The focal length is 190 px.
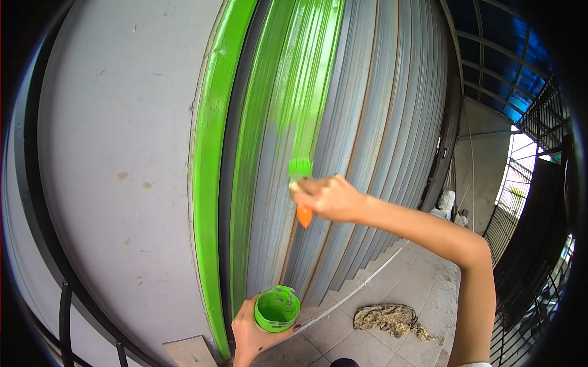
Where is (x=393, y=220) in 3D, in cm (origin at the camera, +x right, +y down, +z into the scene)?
(15.1, 4.5, 24.9)

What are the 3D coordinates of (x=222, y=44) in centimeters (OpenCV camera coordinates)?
(-8.5, -17.9, 16.8)

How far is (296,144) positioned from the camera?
1.275ft

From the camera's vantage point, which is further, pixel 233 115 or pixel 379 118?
pixel 379 118

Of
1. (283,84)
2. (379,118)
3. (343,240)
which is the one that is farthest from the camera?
(343,240)

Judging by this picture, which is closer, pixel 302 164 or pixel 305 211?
pixel 305 211

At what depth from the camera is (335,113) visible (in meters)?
0.45

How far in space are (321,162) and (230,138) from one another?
281 millimetres

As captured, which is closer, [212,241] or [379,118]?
[212,241]

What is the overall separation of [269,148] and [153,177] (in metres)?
0.25

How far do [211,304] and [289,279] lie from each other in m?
0.39

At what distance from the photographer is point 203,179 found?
230mm

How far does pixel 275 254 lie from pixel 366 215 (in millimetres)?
305

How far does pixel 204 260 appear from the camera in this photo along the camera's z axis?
0.901 ft

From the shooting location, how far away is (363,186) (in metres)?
0.63

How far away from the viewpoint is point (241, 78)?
9.96 inches

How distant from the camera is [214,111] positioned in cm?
20.5

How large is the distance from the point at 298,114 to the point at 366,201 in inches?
8.70

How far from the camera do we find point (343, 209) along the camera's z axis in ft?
0.90

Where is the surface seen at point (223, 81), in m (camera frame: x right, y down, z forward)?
(-0.085, -0.135, 0.195)

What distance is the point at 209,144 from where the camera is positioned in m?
0.22

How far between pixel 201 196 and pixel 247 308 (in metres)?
0.21

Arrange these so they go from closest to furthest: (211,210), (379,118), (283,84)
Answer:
(211,210) < (283,84) < (379,118)
